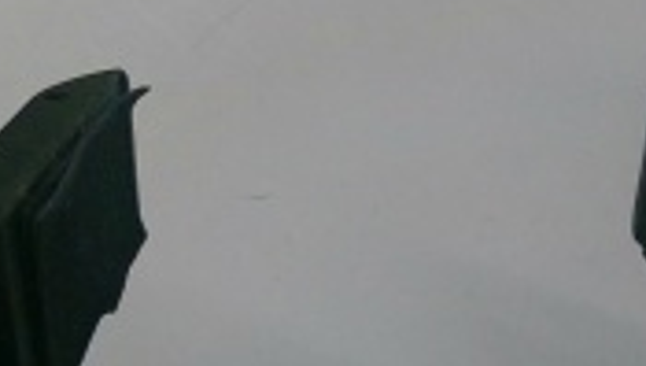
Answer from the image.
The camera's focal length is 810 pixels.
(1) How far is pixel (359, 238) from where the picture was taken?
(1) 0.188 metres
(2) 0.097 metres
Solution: (1) 0.188 metres
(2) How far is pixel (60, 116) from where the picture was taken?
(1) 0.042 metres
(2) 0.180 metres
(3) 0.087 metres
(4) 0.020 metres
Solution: (3) 0.087 metres
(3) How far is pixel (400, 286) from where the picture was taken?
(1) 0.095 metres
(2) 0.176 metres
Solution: (2) 0.176 metres
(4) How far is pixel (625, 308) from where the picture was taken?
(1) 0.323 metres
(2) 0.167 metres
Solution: (2) 0.167 metres
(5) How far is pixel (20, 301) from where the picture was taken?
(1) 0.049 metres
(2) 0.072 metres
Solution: (2) 0.072 metres
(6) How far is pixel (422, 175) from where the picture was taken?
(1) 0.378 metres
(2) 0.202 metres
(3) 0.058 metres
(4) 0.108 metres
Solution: (2) 0.202 metres
